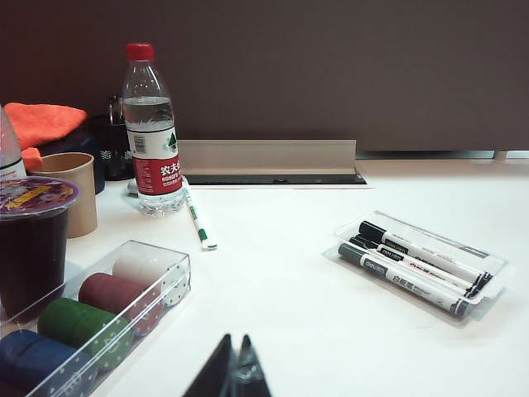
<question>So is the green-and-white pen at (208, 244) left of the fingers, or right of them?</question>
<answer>left</answer>
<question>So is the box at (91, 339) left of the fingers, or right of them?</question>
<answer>left</answer>
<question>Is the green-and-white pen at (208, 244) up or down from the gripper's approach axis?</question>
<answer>down</answer>
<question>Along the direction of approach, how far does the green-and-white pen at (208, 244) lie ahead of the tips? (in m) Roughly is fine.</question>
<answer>roughly 0.31 m</answer>
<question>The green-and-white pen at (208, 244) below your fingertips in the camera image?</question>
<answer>no</answer>
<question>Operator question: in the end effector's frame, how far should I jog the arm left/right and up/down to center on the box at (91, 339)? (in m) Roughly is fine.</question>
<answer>left: 0.12 m / down: 0.14 m</answer>
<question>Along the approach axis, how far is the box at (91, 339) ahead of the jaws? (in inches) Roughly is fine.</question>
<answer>roughly 5 in</answer>
